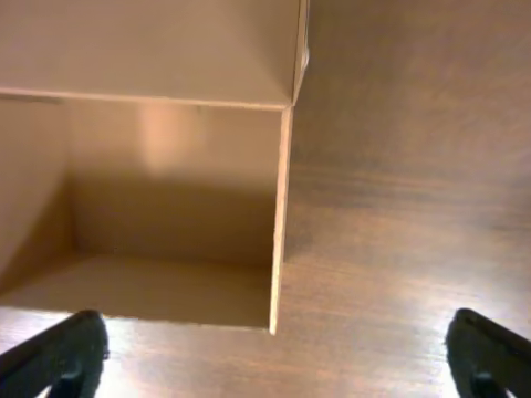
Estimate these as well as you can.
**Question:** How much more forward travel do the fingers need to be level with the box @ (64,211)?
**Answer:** 19.5 centimeters

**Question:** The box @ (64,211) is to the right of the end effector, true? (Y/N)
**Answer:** N

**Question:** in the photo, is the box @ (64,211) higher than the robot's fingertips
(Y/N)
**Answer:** Y

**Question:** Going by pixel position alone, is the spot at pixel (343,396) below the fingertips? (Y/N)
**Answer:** Y

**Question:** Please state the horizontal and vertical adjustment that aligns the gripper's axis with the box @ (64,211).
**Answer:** 18.2 centimeters to the left, then 6.9 centimeters down

